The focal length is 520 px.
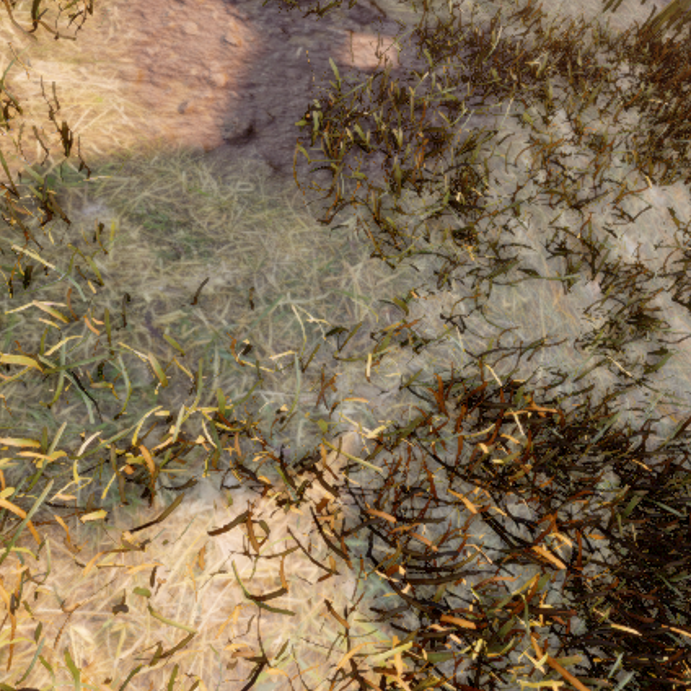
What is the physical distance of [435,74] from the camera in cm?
472

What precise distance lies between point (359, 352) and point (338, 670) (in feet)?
5.57

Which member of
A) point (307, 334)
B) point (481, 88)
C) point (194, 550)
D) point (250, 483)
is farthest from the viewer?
point (481, 88)

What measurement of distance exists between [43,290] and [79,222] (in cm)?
53

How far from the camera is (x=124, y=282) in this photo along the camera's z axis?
3.19m

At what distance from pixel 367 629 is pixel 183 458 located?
127 cm

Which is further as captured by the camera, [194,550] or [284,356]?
[284,356]

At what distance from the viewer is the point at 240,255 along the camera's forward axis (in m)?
3.48

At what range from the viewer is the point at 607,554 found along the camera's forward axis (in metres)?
3.65

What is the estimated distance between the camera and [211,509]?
8.96 ft

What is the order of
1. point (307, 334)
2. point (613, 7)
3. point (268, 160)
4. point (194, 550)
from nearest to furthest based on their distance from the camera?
point (194, 550) < point (307, 334) < point (268, 160) < point (613, 7)

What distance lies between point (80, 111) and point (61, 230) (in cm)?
112

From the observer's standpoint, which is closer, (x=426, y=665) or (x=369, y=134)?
(x=426, y=665)

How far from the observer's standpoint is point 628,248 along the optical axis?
5053 mm

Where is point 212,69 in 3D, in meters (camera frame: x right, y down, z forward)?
(-1.11, -2.34, 4.32)

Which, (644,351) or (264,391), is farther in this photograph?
(644,351)

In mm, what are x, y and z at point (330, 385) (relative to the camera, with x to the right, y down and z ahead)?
(-78, 220, 3071)

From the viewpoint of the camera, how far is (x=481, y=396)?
3.48m

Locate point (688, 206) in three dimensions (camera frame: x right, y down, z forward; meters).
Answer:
(3.98, -1.62, 5.66)

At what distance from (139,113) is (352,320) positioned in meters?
2.27

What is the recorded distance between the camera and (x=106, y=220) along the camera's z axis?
338 cm

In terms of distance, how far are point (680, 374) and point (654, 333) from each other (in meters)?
0.44

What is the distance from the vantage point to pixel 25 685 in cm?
226
